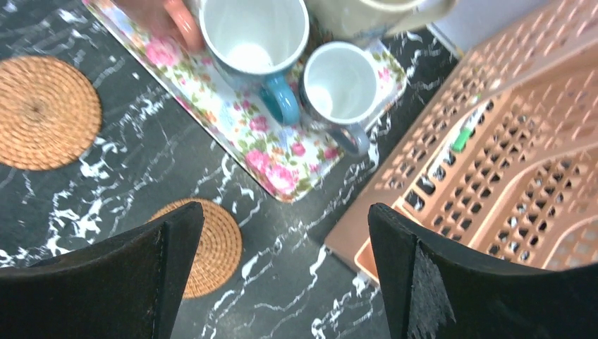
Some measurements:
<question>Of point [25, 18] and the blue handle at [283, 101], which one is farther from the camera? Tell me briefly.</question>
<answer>Point [25, 18] is the more distant one.</answer>
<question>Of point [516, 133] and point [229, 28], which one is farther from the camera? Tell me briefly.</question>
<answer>Point [516, 133] is the more distant one.</answer>
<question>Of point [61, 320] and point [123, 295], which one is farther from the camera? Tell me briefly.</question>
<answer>Point [123, 295] is the more distant one.</answer>
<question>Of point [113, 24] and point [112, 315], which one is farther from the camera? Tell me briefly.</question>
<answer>Point [113, 24] is the more distant one.</answer>
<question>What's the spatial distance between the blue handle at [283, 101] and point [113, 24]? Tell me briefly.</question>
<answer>It's about 0.203 m.</answer>
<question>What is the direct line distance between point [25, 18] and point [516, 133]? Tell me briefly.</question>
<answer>Approximately 0.567 m.</answer>
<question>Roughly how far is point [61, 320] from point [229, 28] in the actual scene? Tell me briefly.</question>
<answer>~0.269 m</answer>
